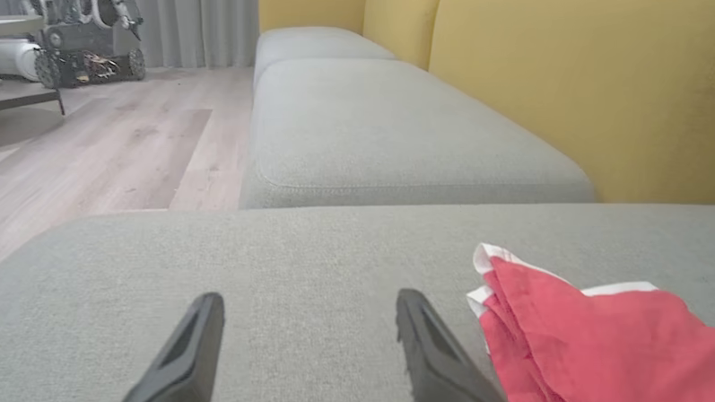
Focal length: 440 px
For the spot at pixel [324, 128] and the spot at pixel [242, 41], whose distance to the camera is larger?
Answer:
the spot at pixel [242, 41]
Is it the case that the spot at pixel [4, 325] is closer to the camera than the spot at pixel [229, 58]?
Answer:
yes
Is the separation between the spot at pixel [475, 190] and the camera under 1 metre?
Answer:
yes
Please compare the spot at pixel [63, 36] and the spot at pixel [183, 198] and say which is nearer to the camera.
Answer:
the spot at pixel [183, 198]
